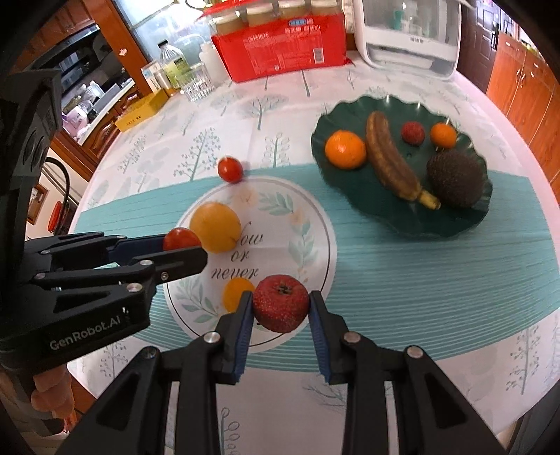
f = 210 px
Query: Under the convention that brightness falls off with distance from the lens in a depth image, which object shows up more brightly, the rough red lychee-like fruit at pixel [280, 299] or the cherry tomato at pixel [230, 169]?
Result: the rough red lychee-like fruit
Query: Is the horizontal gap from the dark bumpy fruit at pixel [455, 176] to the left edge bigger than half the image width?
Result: yes
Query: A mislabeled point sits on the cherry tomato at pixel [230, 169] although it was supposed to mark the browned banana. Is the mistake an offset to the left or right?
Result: left
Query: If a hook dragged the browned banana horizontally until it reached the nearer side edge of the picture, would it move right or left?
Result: right
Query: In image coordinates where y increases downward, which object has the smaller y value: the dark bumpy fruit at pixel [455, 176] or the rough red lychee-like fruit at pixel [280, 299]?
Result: the dark bumpy fruit
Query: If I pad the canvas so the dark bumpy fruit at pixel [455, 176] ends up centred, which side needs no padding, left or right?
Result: left
